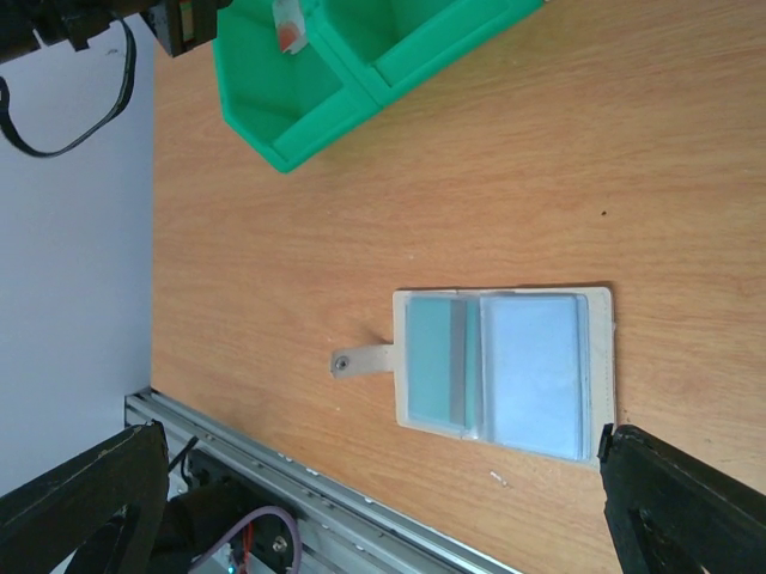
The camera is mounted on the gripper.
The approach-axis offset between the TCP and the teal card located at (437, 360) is 20.5cm.
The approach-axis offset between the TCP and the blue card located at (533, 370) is 16.3cm.
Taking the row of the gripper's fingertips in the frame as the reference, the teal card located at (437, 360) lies above it.
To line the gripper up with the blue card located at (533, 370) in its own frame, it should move 9.1cm to the right and 9.9cm down.
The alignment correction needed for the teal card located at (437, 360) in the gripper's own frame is 3.8cm to the right and 12.2cm down.
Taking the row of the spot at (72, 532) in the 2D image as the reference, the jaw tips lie above it.
